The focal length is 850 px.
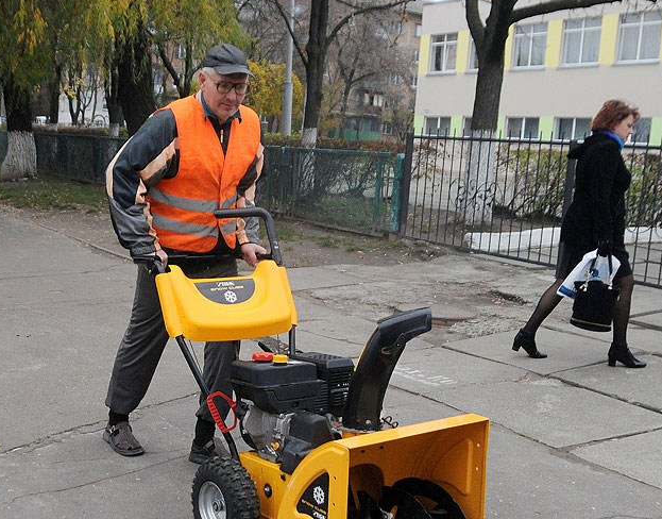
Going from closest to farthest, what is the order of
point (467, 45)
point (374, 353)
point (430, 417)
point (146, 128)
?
point (374, 353) < point (146, 128) < point (430, 417) < point (467, 45)

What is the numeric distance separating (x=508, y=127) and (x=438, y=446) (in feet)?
113

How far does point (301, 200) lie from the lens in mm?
14271

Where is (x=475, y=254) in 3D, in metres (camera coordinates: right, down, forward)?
(1.97, -0.07, 11.56)

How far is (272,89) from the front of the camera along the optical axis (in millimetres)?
45335

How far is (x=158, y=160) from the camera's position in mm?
3831

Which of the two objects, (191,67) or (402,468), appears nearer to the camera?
(402,468)

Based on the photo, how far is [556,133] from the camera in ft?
111

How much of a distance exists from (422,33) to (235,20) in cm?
2346

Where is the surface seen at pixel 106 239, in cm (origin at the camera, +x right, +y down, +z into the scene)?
(-322, -28, 1250)

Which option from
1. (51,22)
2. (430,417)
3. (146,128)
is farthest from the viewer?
(51,22)

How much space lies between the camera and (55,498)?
3838 millimetres

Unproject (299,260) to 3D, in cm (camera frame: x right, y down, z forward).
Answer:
(-41, 1, 1103)

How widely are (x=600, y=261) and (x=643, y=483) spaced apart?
7.14ft

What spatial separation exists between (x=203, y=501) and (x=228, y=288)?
87 cm

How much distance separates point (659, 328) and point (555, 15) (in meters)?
28.3

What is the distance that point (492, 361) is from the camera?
636 centimetres

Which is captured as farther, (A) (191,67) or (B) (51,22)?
(A) (191,67)

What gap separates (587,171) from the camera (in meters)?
5.99

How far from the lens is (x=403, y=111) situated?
2632 inches

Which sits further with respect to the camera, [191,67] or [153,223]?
[191,67]

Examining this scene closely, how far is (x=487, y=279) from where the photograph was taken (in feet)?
32.4

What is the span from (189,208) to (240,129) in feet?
1.46
